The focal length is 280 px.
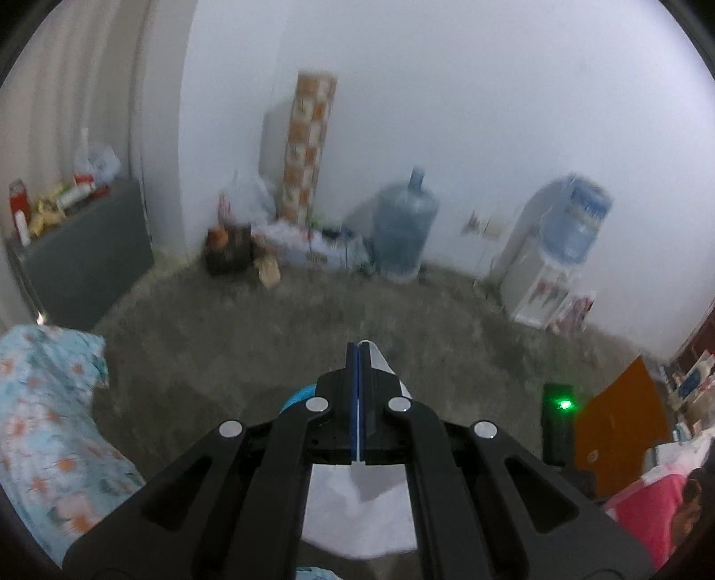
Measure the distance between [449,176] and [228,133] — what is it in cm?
103.0

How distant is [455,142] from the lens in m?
1.04

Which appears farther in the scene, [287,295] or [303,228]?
[303,228]

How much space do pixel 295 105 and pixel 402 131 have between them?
0.49 metres

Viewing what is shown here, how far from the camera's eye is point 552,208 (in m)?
0.95

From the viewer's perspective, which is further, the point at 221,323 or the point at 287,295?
the point at 287,295

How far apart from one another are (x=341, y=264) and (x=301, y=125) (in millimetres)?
629

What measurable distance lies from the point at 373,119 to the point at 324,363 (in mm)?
1041

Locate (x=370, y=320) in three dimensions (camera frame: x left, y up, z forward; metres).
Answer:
(-0.047, -0.114, 1.028)

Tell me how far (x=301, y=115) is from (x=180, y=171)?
536 mm

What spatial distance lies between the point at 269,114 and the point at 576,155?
155.6cm

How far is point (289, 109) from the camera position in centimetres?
112.0

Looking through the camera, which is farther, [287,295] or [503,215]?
[503,215]

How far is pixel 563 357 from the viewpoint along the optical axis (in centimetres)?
107.9

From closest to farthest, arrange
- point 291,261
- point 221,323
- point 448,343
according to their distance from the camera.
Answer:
point 221,323 < point 448,343 < point 291,261

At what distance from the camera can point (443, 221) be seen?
1286mm

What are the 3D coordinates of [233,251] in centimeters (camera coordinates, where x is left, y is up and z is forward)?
(48.5, 14.8, 98.6)

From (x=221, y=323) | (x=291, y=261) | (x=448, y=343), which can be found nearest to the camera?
(x=221, y=323)

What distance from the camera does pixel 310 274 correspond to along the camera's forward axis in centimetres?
115.8

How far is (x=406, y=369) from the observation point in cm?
88.5

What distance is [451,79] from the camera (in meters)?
0.87

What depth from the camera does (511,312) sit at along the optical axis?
1.23m

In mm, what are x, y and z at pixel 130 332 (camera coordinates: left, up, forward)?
(797, -156, 710)
